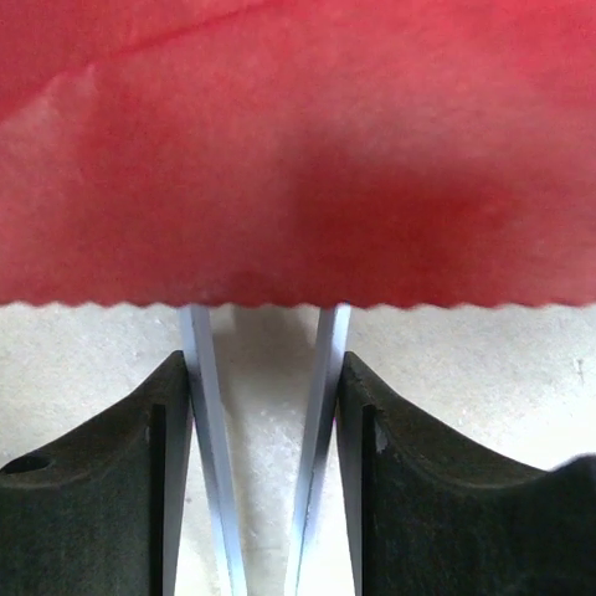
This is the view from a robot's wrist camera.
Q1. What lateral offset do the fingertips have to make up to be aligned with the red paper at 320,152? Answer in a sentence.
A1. The off-center distance of the red paper at 320,152 from the gripper centerline is 1.6 centimeters right.

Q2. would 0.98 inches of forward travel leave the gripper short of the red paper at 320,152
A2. yes

